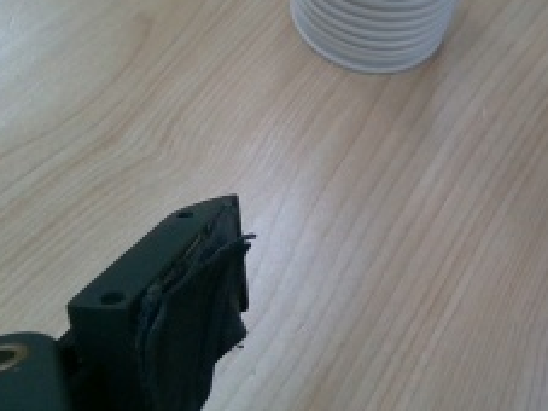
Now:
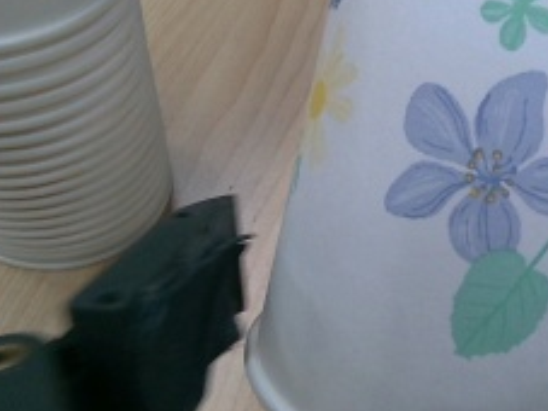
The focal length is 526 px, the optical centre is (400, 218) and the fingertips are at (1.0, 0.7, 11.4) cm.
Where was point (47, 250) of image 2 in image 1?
[354, 53]
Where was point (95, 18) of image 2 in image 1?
out of view
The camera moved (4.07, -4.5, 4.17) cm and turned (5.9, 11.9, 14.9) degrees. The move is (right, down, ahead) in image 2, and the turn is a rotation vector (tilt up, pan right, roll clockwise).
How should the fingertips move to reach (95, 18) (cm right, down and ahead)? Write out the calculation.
In image 1: out of view, so can't triangulate
Estimated depth ≈ 12.4 cm
Right of the camera = (x - centre x) * depth / focal length = (95 - 400) * 12.4 / 526 = -7.2 cm
Down from the camera = (y - centre y) * depth / focal length = (18 - 218) * 12.4 / 526 = -4.7 cm
Offset = (right, down, depth) - fingertips = (-7.2, -4.7, 12.4) - (1.0, 0.7, 11.4) = (-8.2, -5.4, 1.0) cm
Between the fingers? no
